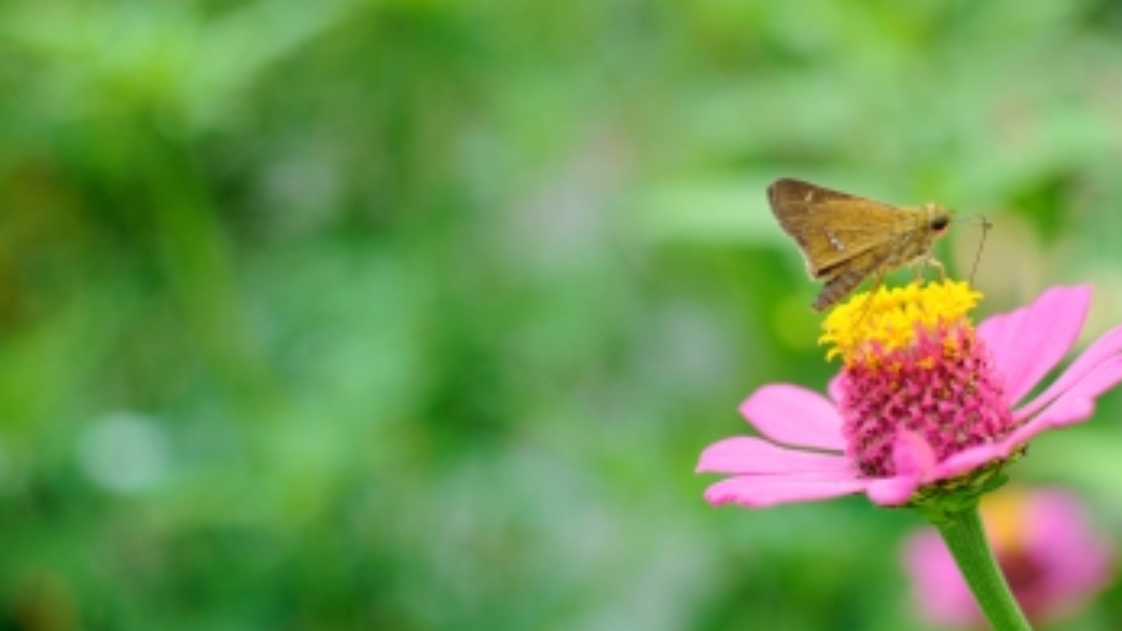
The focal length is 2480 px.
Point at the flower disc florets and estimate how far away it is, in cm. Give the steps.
Location: (913, 373)
Endpoints: (874, 292), (952, 454)
Apparent span = sqrt((952 - 874)**2 + (454 - 292)**2) = 180 px
True span ~ 2.0 cm
Depth = focal length * true span / apparent span = 2480 * 2.0 / 180 = 27.6 cm
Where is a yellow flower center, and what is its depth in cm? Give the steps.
Location: (894, 318)
Endpoints: (819, 341), (978, 292)
Apparent span = sqrt((978 - 819)**2 + (341 - 292)**2) = 166 px
True span ~ 1.9 cm
Depth = focal length * true span / apparent span = 2480 * 1.9 / 166 = 28.4 cm
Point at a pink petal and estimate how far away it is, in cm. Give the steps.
Location: (780, 490)
Endpoints: (706, 493), (864, 487)
Apparent span = sqrt((864 - 706)**2 + (493 - 487)**2) = 158 px
True span ~ 1.5 cm
Depth = focal length * true span / apparent span = 2480 * 1.5 / 158 = 23.5 cm
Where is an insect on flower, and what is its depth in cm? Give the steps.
Location: (855, 234)
Endpoints: (777, 218), (984, 224)
Apparent span = sqrt((984 - 777)**2 + (224 - 218)**2) = 207 px
True span ~ 2.4 cm
Depth = focal length * true span / apparent span = 2480 * 2.4 / 207 = 28.8 cm
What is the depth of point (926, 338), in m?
0.278
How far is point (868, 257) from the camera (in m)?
0.289
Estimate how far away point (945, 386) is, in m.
0.272
